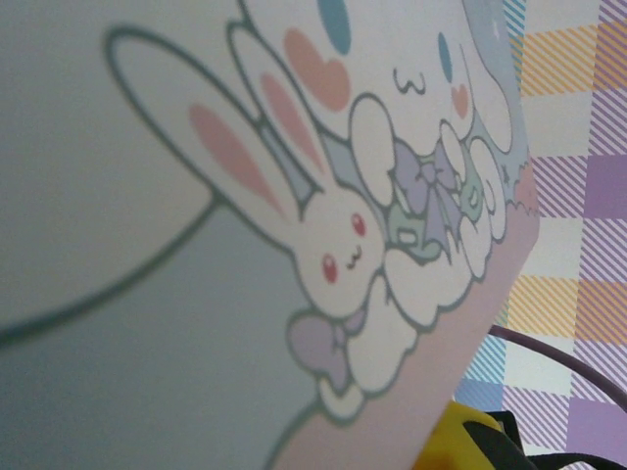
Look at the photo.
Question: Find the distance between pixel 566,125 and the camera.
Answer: approximately 54.0 centimetres

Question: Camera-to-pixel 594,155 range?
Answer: approximately 53.0 centimetres

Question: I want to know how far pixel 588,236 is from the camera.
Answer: approximately 54.0 centimetres

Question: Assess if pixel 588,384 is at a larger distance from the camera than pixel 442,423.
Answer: yep

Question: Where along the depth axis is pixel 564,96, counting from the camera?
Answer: approximately 53.9 centimetres

